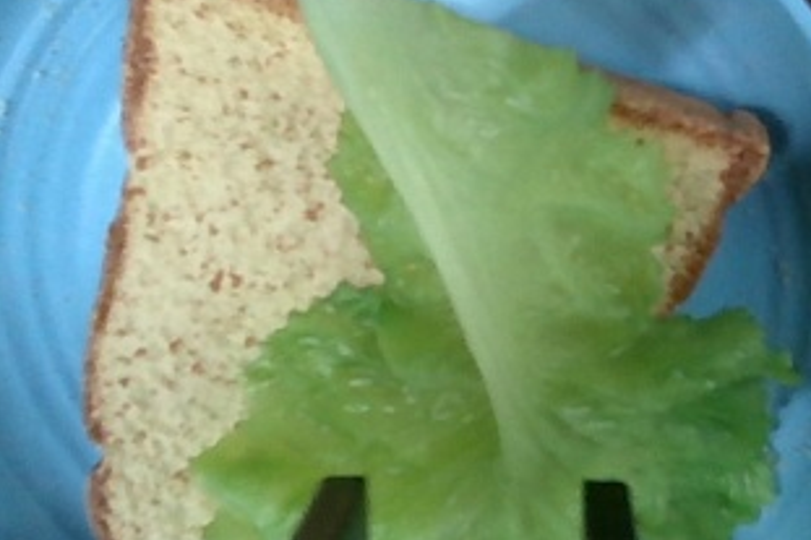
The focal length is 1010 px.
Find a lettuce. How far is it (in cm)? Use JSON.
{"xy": [507, 366], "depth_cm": 15.5}
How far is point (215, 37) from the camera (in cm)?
18.0
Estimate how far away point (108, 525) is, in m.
0.218
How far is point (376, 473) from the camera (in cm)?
16.3
